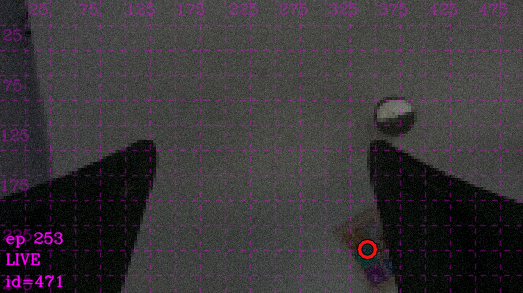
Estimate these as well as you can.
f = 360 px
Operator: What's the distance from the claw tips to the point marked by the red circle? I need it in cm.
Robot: Roughly 26.3 centimeters
